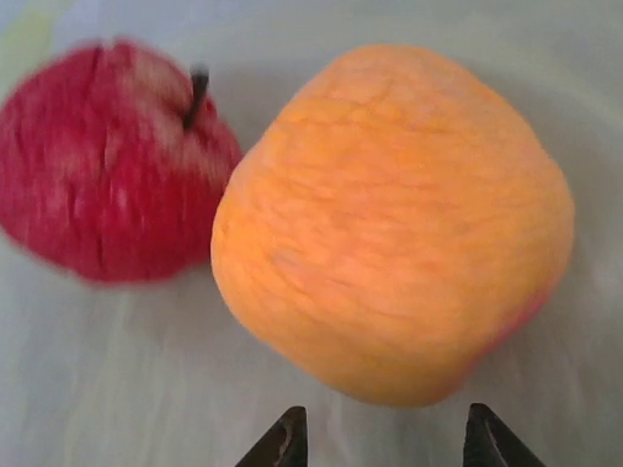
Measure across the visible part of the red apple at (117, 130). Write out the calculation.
Real size ≈ 6.2 cm
Edges: (72, 271), (145, 48)
Size in pixels = √((145 - 72)² + (271 - 48)²) = 235 px
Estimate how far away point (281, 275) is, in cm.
8.2
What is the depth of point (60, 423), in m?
0.156
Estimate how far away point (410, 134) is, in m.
0.085
